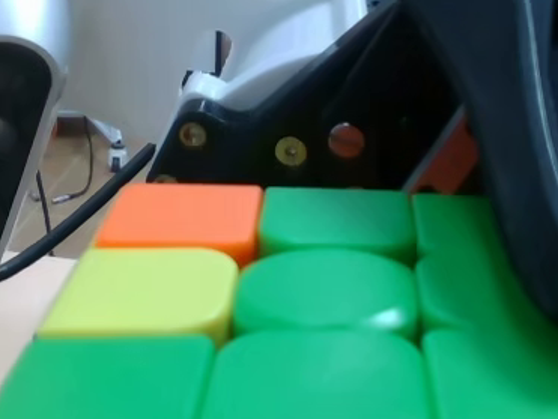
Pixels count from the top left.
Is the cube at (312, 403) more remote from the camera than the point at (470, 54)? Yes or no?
no
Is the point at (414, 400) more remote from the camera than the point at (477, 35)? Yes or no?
no
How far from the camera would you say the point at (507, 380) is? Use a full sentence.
The distance from the camera to the point at (507, 380) comes out to 7.2 cm.
